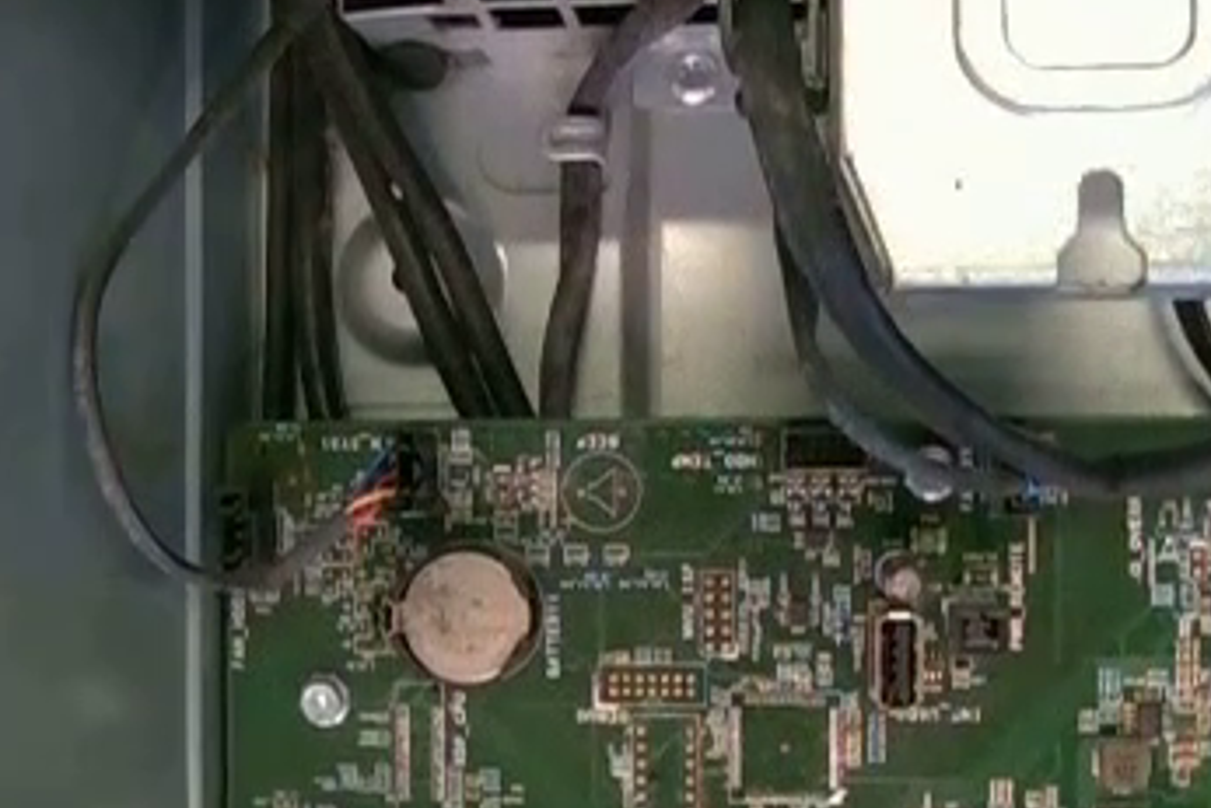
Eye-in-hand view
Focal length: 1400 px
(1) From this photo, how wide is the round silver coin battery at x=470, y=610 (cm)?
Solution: 2.2 centimeters, roughly.
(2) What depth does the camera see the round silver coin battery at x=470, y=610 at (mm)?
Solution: Maybe 211 millimeters.
